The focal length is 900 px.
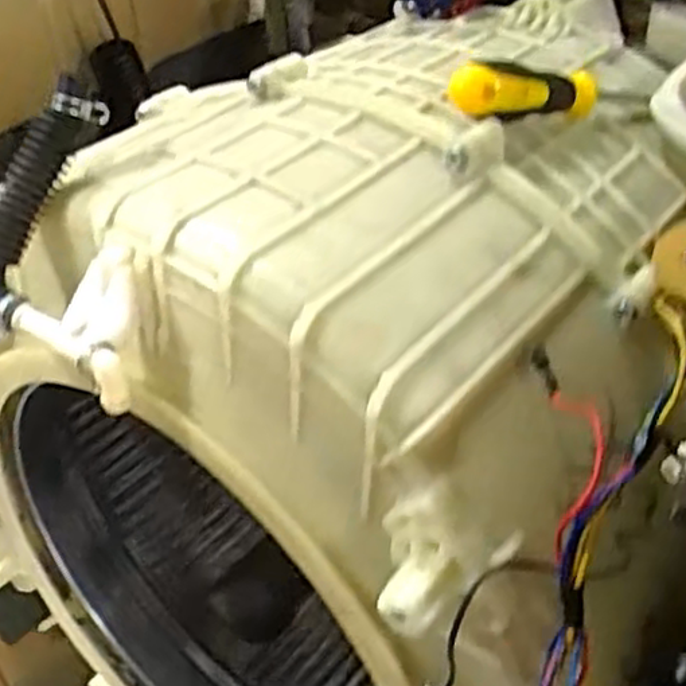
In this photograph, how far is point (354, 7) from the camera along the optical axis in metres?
0.818

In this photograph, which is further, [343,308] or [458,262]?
[458,262]

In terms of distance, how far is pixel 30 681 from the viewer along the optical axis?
37.73 inches

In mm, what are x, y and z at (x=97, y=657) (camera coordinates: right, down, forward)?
(-186, 238, 700)

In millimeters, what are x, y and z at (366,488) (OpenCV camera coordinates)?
(10, 62, 387)

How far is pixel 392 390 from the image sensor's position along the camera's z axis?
14.55 inches

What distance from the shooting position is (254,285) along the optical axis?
0.384 metres

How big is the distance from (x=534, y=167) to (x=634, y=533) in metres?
0.195

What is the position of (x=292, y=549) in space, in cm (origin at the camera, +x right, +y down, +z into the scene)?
(-2.3, 9.4, 41.7)

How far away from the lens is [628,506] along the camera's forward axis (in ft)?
1.345

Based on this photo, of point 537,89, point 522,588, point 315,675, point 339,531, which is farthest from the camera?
point 315,675

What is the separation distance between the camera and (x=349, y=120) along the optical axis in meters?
0.477

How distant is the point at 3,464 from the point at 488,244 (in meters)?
0.367

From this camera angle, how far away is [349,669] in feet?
2.526

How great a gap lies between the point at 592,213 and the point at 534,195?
0.040m

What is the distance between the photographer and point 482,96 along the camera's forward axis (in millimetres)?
468

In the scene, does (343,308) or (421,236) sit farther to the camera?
(421,236)

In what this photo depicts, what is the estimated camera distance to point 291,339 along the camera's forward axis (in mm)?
375

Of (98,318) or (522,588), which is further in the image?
(98,318)

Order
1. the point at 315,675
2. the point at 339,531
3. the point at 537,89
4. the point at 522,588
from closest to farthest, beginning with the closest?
the point at 522,588 < the point at 339,531 < the point at 537,89 < the point at 315,675

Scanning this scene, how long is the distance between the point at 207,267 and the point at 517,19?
1.141 feet

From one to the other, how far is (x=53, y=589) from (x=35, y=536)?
6.0 cm

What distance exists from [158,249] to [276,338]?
7.5 centimetres
